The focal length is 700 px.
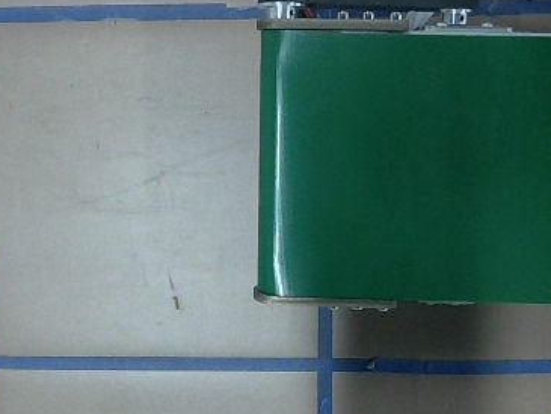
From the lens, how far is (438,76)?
375 millimetres

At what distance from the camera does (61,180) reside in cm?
47.0

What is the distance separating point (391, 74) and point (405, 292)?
122mm

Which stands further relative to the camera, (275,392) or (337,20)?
(275,392)

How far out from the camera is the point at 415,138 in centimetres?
38.2

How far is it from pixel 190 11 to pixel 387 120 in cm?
15.3

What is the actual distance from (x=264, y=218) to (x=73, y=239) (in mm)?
155

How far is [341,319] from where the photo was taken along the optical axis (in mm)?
480

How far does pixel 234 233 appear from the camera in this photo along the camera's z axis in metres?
0.472

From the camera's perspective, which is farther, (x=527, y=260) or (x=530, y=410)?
(x=530, y=410)

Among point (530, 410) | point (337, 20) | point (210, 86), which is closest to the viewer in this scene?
point (337, 20)

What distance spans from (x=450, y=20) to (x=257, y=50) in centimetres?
12.3

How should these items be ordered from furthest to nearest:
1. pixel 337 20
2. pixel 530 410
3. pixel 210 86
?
pixel 530 410, pixel 210 86, pixel 337 20

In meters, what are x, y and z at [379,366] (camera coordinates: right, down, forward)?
(0.072, 0.109, 0.484)

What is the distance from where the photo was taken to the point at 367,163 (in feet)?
1.265

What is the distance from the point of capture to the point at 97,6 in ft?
1.466

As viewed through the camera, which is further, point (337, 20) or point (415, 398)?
point (415, 398)

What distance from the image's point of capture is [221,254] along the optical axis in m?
0.475

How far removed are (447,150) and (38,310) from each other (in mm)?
298

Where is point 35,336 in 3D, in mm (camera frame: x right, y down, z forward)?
(-168, 90, 492)

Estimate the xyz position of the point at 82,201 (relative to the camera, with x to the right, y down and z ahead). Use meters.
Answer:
(-0.130, -0.004, 0.472)

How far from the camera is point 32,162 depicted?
18.43 inches

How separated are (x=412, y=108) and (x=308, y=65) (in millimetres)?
61
